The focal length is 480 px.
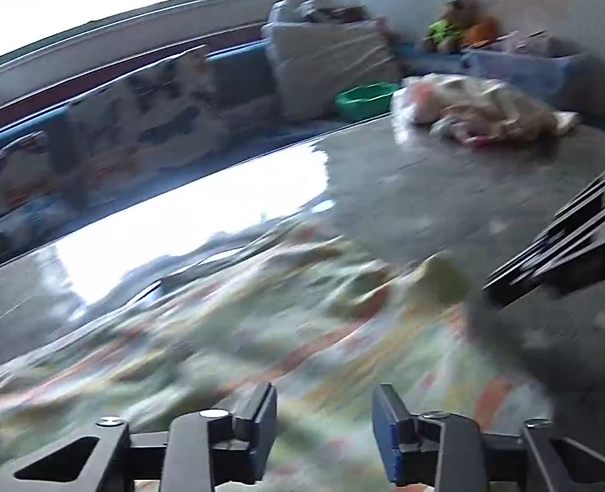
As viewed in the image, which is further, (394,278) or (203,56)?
(203,56)

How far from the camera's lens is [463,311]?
313mm

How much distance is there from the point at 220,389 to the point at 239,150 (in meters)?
1.555

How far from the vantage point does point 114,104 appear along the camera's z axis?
1703mm

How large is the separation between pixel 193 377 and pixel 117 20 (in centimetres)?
265.6

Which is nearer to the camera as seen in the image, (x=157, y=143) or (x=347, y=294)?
(x=347, y=294)

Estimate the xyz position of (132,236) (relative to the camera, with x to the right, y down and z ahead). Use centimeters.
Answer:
(-19.7, -1.3, 52.8)

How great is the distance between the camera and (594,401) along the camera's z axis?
222 millimetres

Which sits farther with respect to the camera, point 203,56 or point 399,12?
point 399,12

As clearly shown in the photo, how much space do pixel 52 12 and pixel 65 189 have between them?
129.0 cm

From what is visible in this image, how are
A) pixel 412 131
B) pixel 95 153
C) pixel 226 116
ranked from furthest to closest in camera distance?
pixel 226 116 → pixel 95 153 → pixel 412 131

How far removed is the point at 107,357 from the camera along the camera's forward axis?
1.120ft

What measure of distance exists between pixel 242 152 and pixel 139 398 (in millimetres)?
1514

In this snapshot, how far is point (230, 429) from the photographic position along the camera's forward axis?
108mm

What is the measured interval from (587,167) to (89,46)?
2515mm

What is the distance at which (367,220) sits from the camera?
0.452 m

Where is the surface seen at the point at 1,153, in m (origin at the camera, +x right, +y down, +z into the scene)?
(-1.140, -0.368, 1.525)

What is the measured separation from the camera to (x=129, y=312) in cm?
38.8

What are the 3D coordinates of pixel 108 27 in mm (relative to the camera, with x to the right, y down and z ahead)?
(-1063, -1200, 2260)

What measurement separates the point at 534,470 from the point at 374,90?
1.911 m

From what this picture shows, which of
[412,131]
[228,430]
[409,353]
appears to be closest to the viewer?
[228,430]

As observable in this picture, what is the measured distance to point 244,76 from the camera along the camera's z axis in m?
2.005

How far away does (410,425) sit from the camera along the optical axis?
0.109 metres
